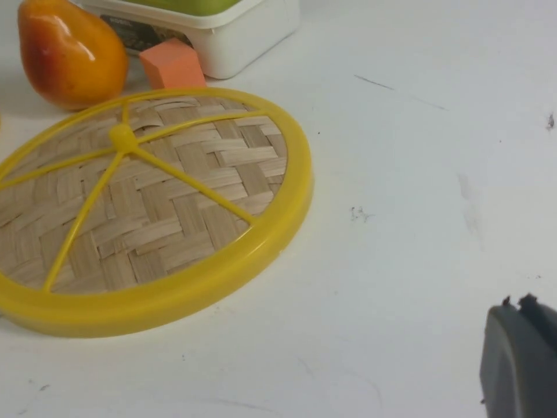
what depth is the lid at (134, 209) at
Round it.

31 cm

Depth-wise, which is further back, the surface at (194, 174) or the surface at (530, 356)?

the surface at (194, 174)

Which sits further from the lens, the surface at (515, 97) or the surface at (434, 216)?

the surface at (515, 97)

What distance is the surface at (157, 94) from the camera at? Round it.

42 cm

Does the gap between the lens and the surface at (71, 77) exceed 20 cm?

yes

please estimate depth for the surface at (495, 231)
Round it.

29 cm

